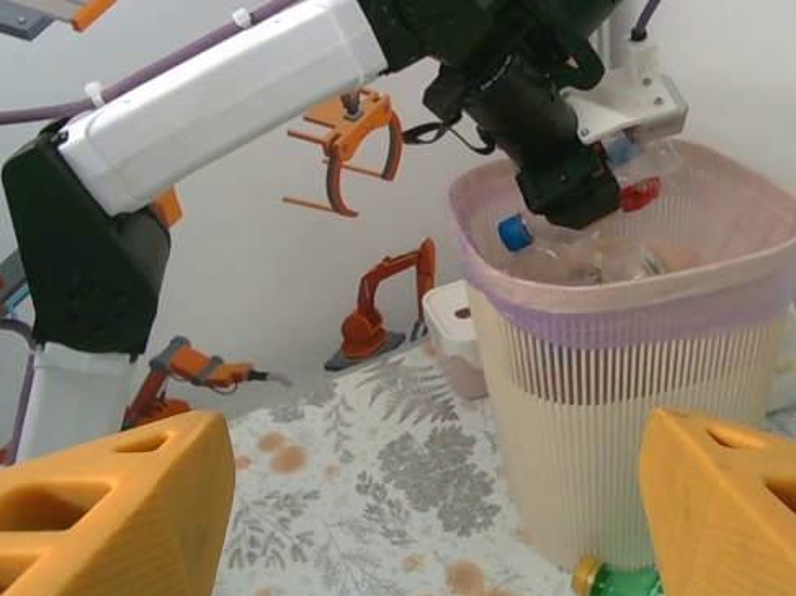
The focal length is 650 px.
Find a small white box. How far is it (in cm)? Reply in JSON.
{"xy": [448, 314], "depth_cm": 77.4}
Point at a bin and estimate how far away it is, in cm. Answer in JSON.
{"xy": [582, 360], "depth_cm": 42.4}
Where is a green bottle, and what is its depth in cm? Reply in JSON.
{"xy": [597, 575], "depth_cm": 49.3}
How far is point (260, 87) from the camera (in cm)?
35.8
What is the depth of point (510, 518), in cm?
59.9
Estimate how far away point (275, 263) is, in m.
0.818
